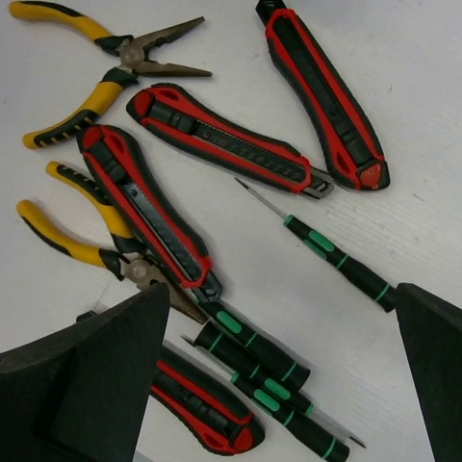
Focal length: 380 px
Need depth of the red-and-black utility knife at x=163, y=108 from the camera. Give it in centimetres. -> The red-and-black utility knife at x=163, y=108 sits about 26.6 cm away.
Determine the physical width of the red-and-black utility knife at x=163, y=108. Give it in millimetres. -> About 32 mm.
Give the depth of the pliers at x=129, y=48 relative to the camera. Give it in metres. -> Estimated at 0.274 m.
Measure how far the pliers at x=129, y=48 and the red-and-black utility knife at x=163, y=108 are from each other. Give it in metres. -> Close to 0.055 m.
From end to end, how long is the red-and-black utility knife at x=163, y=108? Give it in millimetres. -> I'd say 152 mm.
